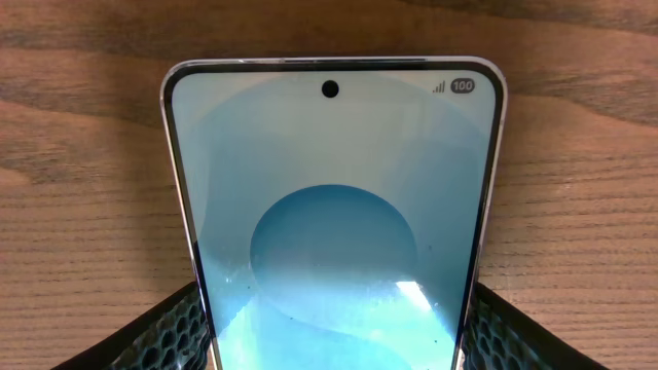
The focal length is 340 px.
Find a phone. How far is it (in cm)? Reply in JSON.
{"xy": [334, 149], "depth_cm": 7.0}
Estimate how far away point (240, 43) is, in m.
0.071
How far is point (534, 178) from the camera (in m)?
0.081
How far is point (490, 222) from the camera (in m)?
0.086
